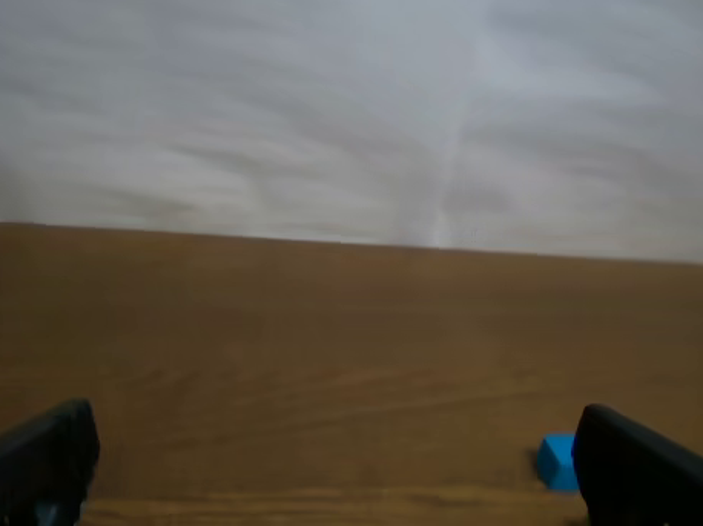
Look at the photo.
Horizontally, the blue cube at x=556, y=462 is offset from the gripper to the right.
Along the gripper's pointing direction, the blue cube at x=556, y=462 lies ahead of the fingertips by 18.3 cm.
